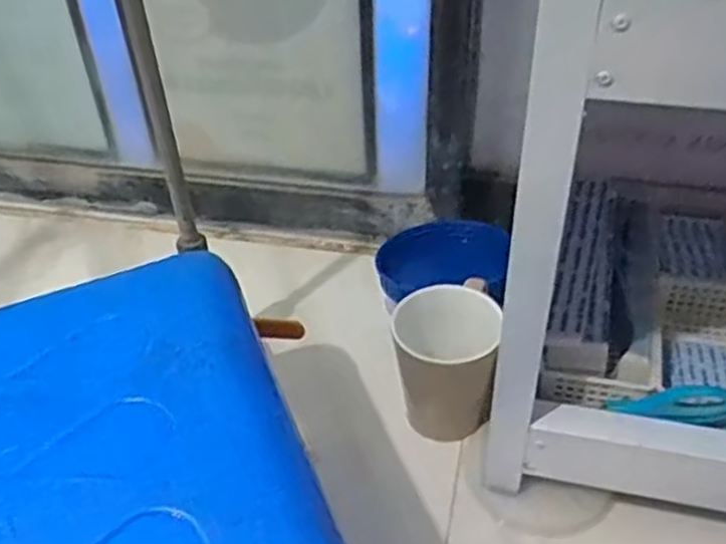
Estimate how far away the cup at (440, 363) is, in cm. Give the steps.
Opposite edges: (446, 284), (446, 442)
Actual size ≈ 12.0 cm
Size in the image = 442 - 284 = 158 px
Focal length ≈ 770 px
Distance = focal length × actual size / size in the image = 770 × 12.0 / 158 = 58.5 cm
